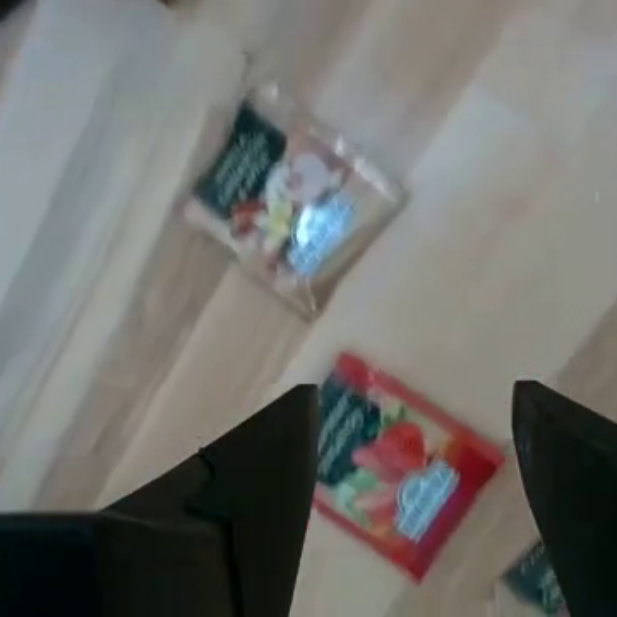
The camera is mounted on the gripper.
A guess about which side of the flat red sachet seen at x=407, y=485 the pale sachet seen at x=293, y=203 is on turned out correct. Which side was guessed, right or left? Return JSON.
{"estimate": "left"}
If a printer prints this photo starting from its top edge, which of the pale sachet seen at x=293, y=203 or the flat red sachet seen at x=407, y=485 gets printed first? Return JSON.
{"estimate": "the pale sachet"}
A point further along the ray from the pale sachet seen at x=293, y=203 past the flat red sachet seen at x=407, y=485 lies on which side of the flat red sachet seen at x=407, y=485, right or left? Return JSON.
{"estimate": "right"}
